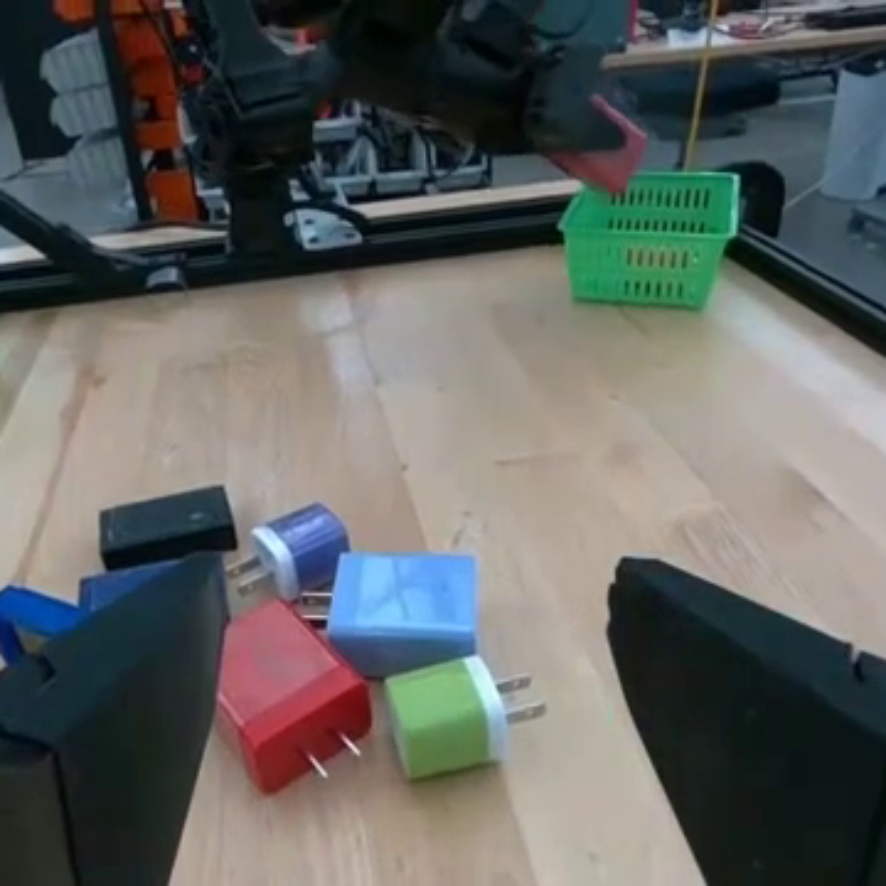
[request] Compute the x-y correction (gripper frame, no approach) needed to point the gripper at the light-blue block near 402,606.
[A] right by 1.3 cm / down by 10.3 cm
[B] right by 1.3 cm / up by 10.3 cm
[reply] A
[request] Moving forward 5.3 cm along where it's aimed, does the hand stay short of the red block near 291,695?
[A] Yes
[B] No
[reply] A
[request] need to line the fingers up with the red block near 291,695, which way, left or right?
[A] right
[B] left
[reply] B
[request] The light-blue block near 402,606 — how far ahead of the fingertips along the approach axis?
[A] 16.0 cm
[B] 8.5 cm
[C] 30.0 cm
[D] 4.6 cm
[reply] A
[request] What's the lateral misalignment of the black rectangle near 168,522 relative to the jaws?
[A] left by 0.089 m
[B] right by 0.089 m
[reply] A
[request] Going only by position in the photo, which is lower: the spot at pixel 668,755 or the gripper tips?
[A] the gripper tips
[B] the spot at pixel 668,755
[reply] B
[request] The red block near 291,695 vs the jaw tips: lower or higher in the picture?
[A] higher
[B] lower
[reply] B
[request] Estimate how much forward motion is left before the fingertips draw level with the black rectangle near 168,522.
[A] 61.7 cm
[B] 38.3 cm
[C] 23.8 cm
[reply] C
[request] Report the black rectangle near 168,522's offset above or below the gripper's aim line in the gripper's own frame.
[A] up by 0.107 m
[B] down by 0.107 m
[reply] B
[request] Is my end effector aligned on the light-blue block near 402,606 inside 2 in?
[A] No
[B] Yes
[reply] A
